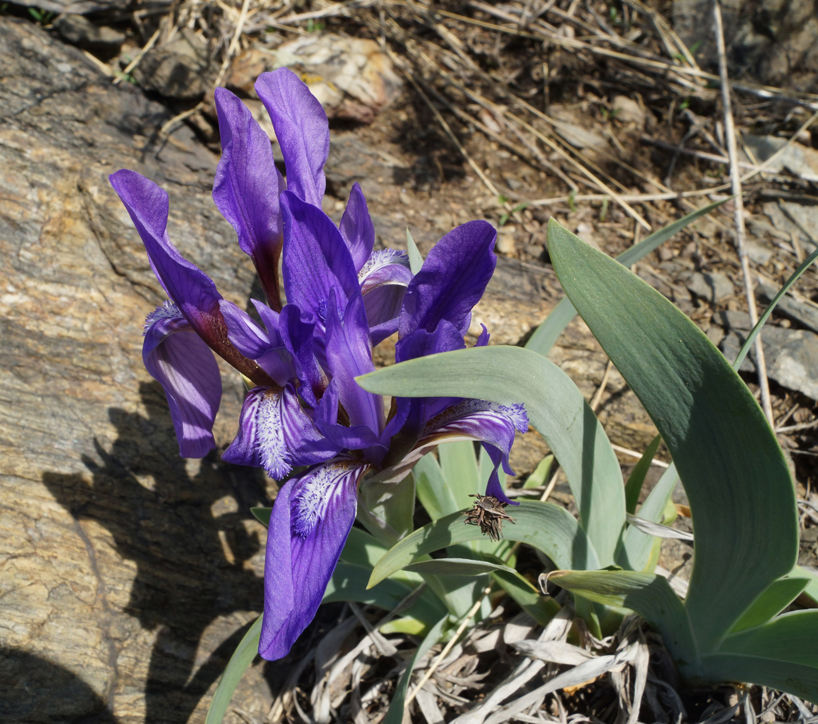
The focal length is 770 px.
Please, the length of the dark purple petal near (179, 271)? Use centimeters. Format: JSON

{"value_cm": 5}

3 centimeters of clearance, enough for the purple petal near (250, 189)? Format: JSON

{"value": true}

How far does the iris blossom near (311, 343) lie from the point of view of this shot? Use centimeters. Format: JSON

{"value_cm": 14}

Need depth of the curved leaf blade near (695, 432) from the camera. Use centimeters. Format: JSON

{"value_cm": 14}

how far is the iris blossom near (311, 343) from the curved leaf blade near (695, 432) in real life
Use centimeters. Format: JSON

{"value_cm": 7}

